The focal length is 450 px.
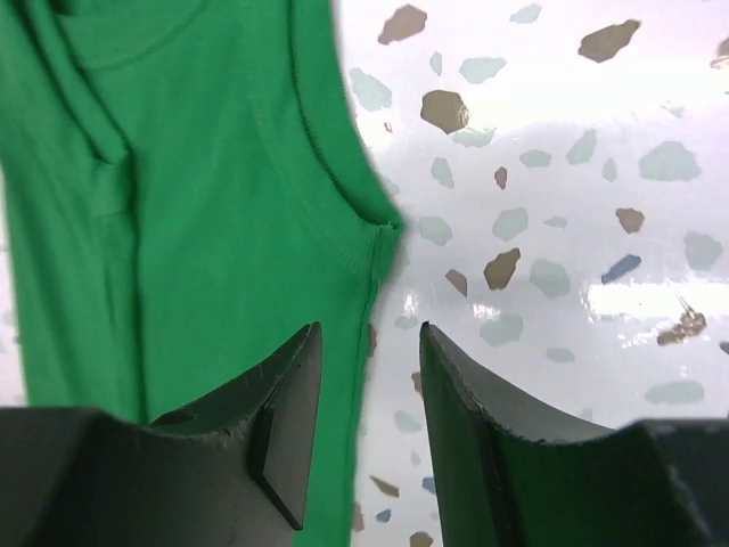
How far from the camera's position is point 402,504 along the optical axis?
0.804ft

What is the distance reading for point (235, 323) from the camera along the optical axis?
24.4 centimetres

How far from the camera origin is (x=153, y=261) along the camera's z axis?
0.817 feet

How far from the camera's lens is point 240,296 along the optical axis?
0.781 ft

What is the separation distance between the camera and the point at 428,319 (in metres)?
0.211

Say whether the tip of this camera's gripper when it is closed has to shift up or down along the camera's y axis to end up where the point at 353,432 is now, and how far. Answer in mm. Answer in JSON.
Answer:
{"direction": "down", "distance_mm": 64}

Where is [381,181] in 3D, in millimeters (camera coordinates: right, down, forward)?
(3, -44, 200)

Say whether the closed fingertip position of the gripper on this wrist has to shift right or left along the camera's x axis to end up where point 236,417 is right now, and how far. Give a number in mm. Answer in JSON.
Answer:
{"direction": "left", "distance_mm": 21}

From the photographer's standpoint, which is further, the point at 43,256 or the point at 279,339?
the point at 43,256

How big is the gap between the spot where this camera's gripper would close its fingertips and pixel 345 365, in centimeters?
8.5

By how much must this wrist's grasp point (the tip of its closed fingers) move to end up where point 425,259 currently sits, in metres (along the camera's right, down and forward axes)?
(0.025, -0.028, 0.054)

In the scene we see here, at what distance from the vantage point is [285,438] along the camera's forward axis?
0.089 m

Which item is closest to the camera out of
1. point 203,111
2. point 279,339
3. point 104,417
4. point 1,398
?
point 104,417

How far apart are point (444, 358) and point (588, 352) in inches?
4.43

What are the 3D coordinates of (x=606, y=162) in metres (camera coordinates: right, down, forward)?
(0.089, -0.045, 0.170)

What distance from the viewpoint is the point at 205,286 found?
24.3 centimetres

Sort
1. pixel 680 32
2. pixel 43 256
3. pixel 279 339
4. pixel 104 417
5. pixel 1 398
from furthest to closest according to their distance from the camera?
pixel 1 398 > pixel 43 256 > pixel 279 339 > pixel 680 32 > pixel 104 417

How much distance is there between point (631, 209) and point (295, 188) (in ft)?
0.468

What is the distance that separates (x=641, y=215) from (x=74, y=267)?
30.3cm

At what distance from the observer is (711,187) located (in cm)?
16.1

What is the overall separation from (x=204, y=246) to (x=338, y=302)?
0.079m

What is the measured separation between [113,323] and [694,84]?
0.310 metres

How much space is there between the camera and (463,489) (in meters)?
0.078

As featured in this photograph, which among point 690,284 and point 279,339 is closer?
point 690,284

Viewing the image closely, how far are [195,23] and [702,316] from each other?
25.0 cm

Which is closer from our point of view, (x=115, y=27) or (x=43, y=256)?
(x=115, y=27)

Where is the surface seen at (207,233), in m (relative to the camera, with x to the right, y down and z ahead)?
(-0.086, -0.025, 0.232)
